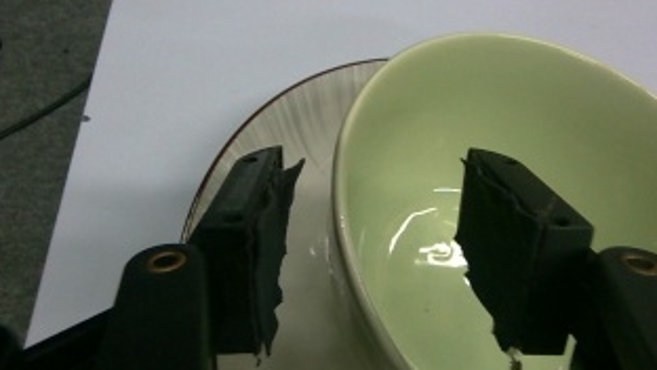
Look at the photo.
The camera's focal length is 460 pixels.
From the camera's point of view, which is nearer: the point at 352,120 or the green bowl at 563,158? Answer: The point at 352,120
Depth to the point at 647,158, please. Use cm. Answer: 13.9 centimeters
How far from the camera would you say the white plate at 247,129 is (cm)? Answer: 14.9 centimeters
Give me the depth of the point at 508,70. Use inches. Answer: 5.3 inches
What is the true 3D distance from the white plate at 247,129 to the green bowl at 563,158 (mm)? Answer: 105 millimeters
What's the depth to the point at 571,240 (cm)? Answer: 7.2 centimeters
